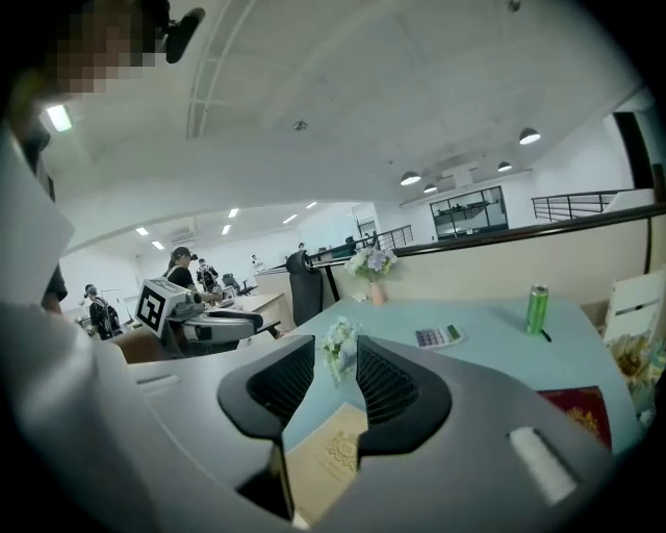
Query: Under 4 feet from the camera, the spot at pixel (x=310, y=145)?
(A) No (B) Yes
Result: A
Query: What distance is the spot at pixel (x=199, y=244) from the camera at?
(A) 44.3 feet (B) 20.7 feet (C) 30.3 feet (D) 14.1 feet
Result: D
Query: Can you tell if the spot at pixel (x=218, y=256) is more than 9 feet away from the camera?
(A) Yes (B) No
Result: A
Query: Which has the larger distance to the camera, the spot at pixel (x=449, y=293) or the spot at pixel (x=253, y=167)?
(A) the spot at pixel (x=253, y=167) (B) the spot at pixel (x=449, y=293)
Result: A
Query: Using depth, how far is the spot at pixel (x=452, y=221) from the spot at pixel (x=199, y=244)?
(A) 9.9 feet (B) 31.9 feet (C) 17.8 feet
Result: B
Query: Is the gap between the camera and the spot at pixel (x=319, y=169) smaller than 4 feet?
(A) Yes (B) No
Result: B
Query: Tell me the distance between the camera and the spot at pixel (x=452, y=221).
(A) 9.4 feet (B) 18.4 feet
Result: B
